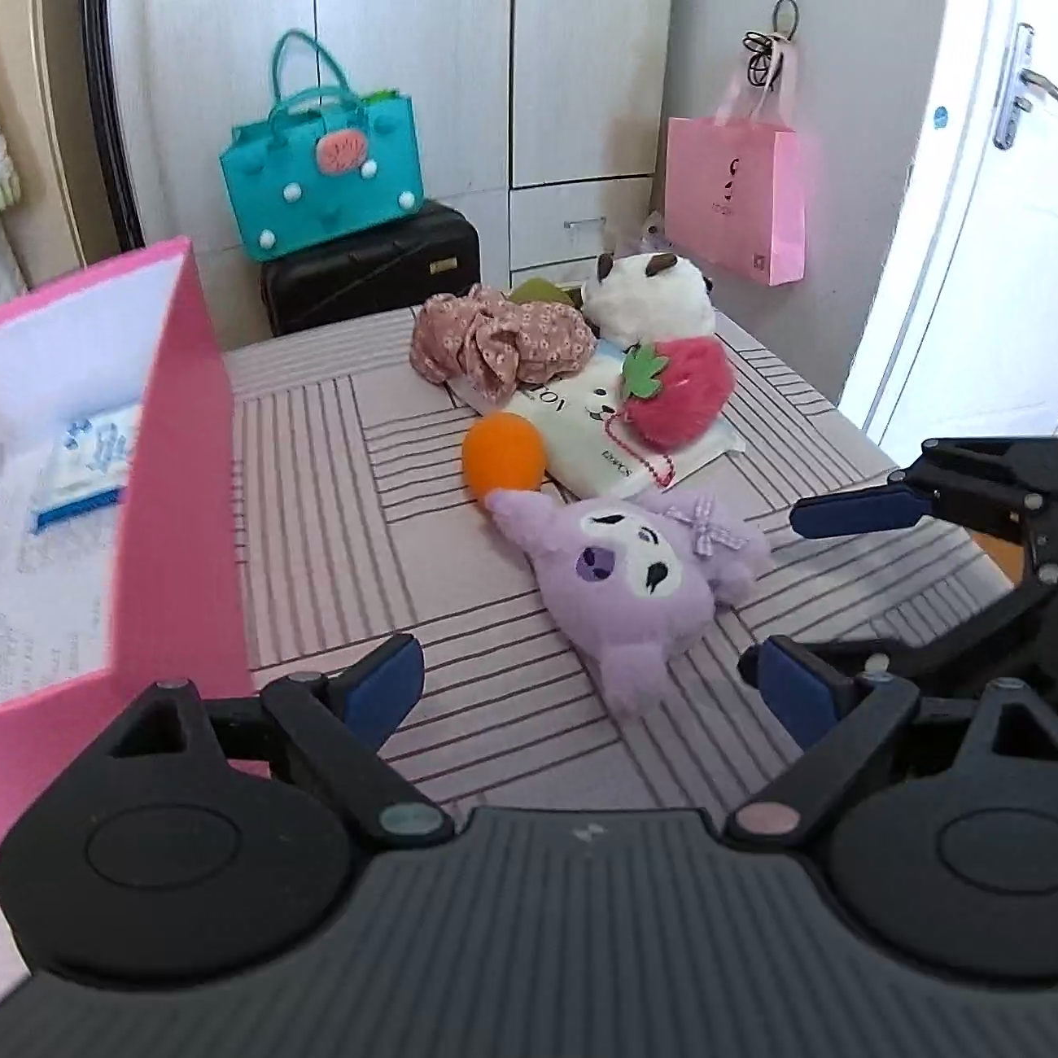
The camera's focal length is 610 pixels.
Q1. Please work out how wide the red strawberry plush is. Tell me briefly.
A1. Roughly 0.054m.

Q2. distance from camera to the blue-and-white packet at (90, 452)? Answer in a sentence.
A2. It's about 0.270m away.

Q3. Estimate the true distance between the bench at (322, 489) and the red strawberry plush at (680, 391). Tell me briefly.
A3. About 0.184m, straight-line.

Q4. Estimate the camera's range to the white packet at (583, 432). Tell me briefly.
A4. 0.302m, roughly.

